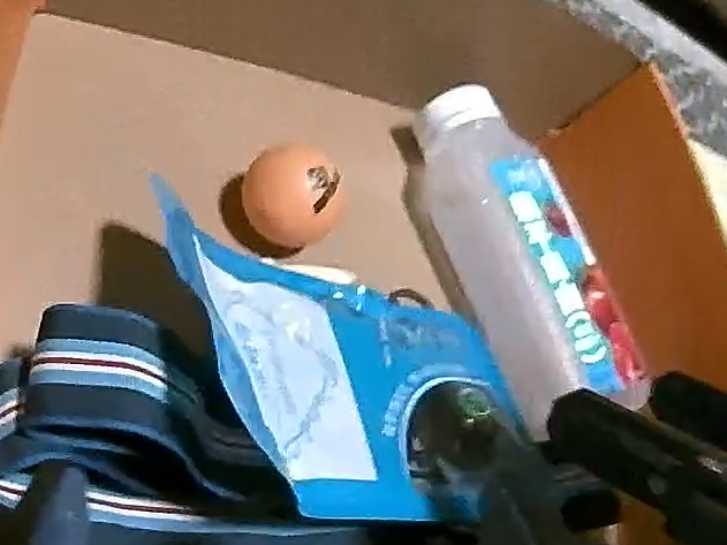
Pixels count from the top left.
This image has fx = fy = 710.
The horizontal direction the cardboard box seen at column 174, row 16 must move in the image to reach the blue pouch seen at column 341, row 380 is right.
To get the blue pouch seen at column 341, row 380 to the position of the orange ball seen at column 289, row 188, move it in camera terms 1.6 cm to the left, 6.3 cm up and 2.8 cm forward.
The answer for where the cardboard box seen at column 174, row 16 is vertically in the image relative to the orange ball is up.
